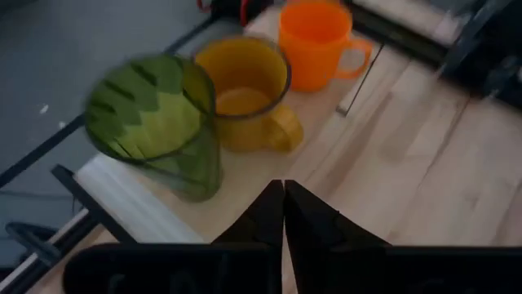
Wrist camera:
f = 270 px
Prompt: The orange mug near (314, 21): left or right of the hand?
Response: Right.

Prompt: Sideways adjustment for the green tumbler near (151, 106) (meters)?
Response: 0.105m to the left.

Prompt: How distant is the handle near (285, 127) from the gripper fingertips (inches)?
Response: 6.4in.

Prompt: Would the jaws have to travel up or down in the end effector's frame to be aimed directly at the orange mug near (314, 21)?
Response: Up.

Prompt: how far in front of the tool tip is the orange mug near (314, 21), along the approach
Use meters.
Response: 0.274m.

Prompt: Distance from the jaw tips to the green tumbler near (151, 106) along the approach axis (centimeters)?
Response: 12.5cm.

